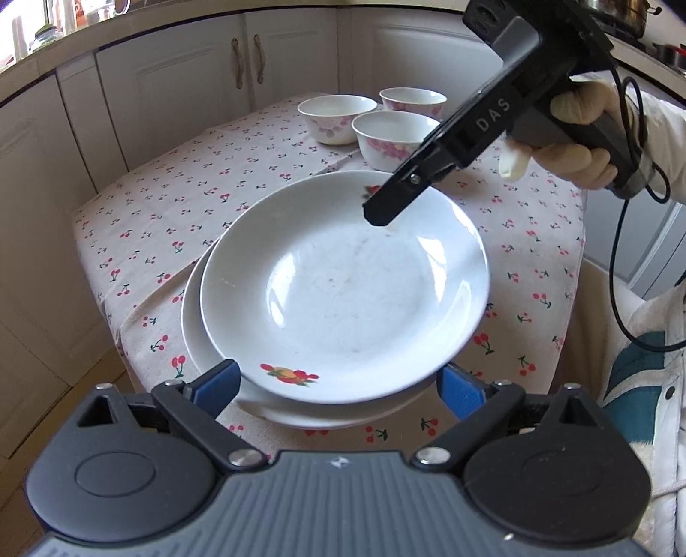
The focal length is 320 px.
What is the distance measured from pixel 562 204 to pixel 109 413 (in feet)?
1.481

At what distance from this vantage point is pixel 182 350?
0.207 meters

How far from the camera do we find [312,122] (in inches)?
14.74

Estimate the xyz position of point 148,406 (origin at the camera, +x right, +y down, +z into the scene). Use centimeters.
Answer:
(-5.9, 3.7, 8.1)

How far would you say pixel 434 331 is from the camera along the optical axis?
6.42 inches

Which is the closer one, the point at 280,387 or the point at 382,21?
the point at 280,387

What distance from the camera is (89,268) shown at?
0.271 m

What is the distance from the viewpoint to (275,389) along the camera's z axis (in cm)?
13.2

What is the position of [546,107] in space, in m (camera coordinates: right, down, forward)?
(0.123, -0.108, 0.138)

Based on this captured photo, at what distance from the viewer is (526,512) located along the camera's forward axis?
0.126 ft

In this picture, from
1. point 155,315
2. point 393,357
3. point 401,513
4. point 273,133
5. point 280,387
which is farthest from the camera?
point 273,133

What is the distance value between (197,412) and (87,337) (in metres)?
0.819

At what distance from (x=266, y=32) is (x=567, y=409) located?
36.48 inches

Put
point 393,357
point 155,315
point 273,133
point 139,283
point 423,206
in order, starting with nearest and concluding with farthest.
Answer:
point 393,357, point 423,206, point 155,315, point 139,283, point 273,133

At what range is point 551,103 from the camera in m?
0.136

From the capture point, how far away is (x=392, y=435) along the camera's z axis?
0.168 metres

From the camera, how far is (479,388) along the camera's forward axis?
0.098 meters

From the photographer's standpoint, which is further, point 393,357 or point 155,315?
point 155,315

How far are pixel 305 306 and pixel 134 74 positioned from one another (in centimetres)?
65.0

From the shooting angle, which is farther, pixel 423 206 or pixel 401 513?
pixel 423 206

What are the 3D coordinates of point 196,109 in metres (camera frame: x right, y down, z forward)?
(-0.339, -0.421, 0.616)

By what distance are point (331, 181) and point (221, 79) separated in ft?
2.145

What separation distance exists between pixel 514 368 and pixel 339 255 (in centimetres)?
14.3
